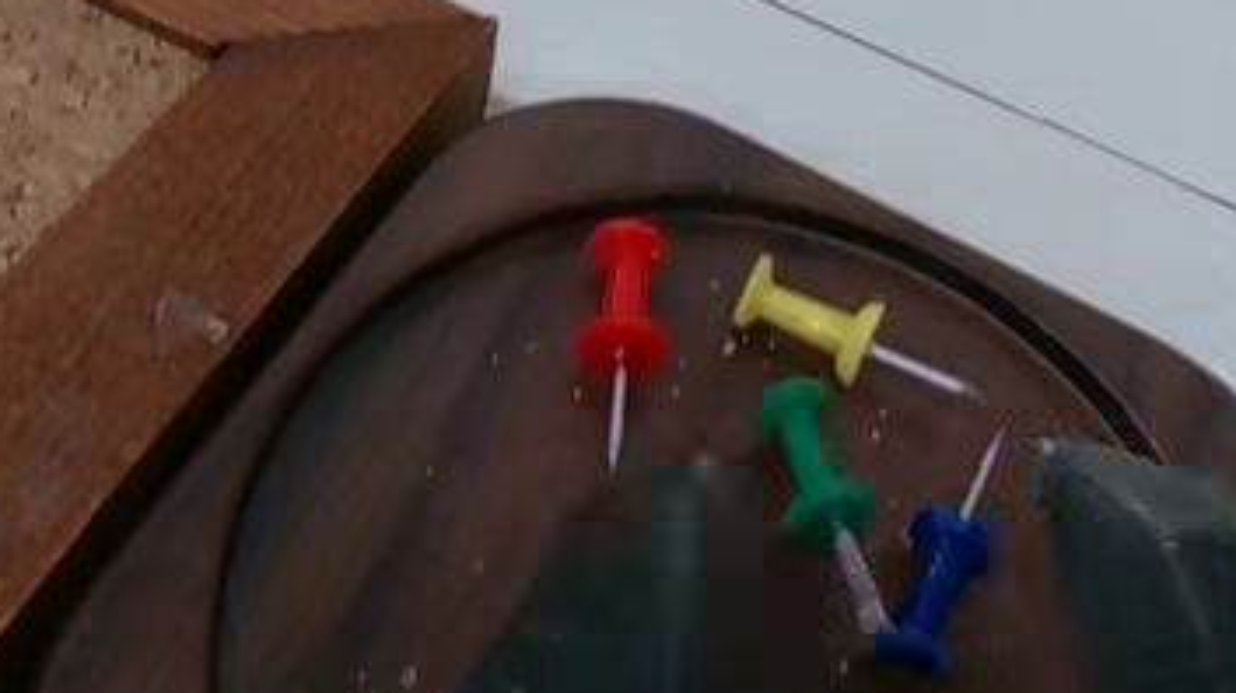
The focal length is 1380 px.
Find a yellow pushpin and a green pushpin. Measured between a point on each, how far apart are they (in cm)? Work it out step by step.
Yellow pushpin: pixel (838, 334), depth ~ 13.7 cm
Green pushpin: pixel (828, 509), depth ~ 12.5 cm
Offset across the image ~ 1.6 cm
Depth offset = 13.7 - 12.5 = 1.2 cm
Distance = sqrt(offset across the image**2 + depth offset**2) = sqrt(1.6**2 + 1.2**2) = 2.0 cm
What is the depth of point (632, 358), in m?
0.13
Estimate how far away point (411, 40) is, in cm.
14.2
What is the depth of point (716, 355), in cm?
13.4
